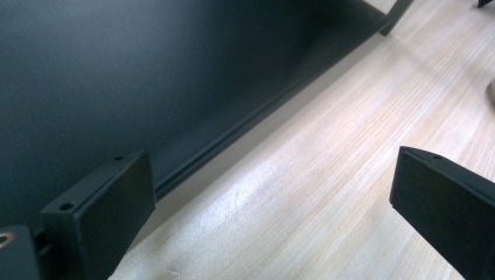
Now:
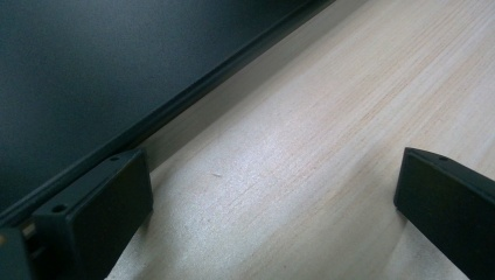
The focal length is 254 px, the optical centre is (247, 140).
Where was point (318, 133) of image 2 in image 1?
[299, 204]
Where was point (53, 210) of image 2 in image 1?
on the gripper
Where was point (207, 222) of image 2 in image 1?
out of view
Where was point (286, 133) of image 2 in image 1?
[271, 203]
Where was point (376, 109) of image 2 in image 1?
[350, 181]
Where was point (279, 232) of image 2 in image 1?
out of view
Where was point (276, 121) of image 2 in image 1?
[262, 191]
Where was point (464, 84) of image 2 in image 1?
hidden
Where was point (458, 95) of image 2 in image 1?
hidden
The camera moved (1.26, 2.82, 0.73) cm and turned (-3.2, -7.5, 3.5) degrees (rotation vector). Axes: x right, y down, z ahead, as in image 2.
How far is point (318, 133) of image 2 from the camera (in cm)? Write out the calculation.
Same point in image 1: (299, 204)
Lens distortion: small
Corrected for the turn = (299, 204) rotated by (3.2, 7.5, -3.5) degrees = (337, 187)
Shift in y = 187 − 133 = 54 px
Pixels from centre = 187 − 140 = 47 px
Depth = (focal length × move down − pixels from centre × move ahead) / shift = (254 × 2.82 − 47 × 0.73) / 54 = (716.28 − 34.31) / 54 = 681.97 / 54 = 12.6 cm
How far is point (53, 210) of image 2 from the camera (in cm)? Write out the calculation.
Same point in image 1: it moves with the camera, so can't triangulate
Estimated depth ≈ 5.5 cm
